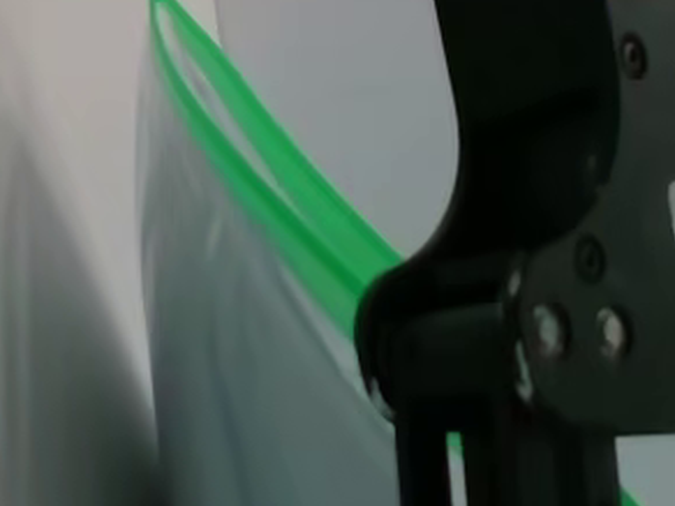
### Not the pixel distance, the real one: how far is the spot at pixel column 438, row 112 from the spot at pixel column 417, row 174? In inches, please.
1.4

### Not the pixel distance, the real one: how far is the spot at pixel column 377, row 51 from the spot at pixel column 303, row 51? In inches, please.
1.5

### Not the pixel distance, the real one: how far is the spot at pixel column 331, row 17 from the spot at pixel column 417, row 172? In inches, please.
4.3

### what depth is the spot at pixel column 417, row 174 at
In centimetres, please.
63.3

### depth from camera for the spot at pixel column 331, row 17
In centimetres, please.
70.0

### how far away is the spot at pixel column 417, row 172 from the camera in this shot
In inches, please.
24.9

